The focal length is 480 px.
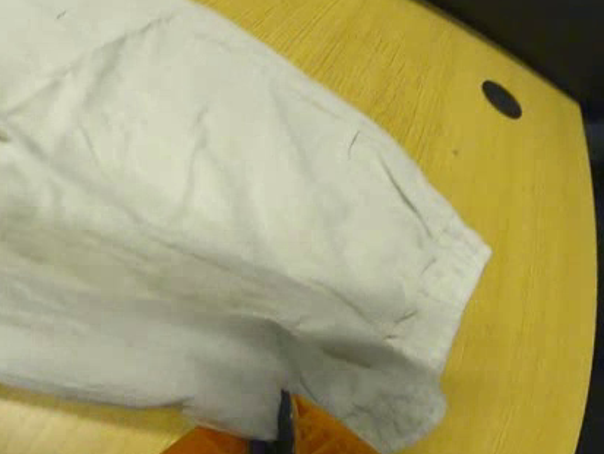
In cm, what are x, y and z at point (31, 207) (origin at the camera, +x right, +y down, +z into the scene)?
(-13.1, -1.0, 20.0)

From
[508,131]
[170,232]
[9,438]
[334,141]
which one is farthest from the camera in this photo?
[508,131]

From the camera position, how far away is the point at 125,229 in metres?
0.22

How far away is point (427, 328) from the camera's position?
265mm

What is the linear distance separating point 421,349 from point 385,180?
127mm

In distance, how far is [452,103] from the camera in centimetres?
39.8

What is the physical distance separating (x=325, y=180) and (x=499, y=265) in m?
0.15

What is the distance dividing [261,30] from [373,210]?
0.630 ft

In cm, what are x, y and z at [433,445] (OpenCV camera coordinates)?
(7.9, 14.6, 24.0)

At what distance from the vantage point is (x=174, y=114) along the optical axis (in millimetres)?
270

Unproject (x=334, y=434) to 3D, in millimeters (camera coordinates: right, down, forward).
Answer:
(10, 67, 121)

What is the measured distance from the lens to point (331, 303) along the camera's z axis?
0.24 metres

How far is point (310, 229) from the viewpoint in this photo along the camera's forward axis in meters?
0.27

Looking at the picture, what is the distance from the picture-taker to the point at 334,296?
250mm

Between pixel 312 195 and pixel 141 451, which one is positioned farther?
pixel 312 195

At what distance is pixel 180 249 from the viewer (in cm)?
22.7

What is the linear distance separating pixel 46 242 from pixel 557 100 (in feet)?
1.83

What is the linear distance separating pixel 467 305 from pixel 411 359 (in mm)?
78

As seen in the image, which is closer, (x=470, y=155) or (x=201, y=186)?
(x=201, y=186)

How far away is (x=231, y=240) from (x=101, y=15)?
0.22 m

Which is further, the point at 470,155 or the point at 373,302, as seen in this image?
the point at 470,155

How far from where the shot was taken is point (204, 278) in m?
0.22

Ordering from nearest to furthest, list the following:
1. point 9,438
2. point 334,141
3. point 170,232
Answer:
1. point 9,438
2. point 170,232
3. point 334,141
